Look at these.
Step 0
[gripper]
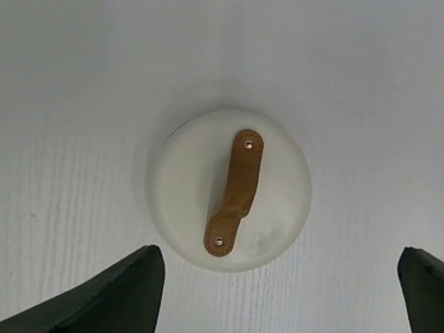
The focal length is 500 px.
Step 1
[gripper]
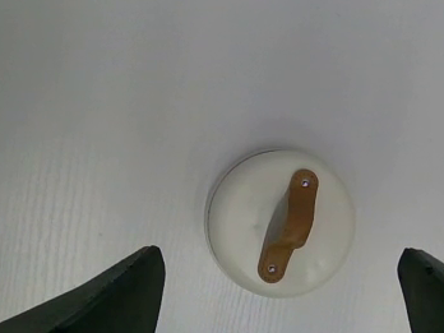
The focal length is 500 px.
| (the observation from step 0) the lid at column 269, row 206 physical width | 10.5 centimetres |
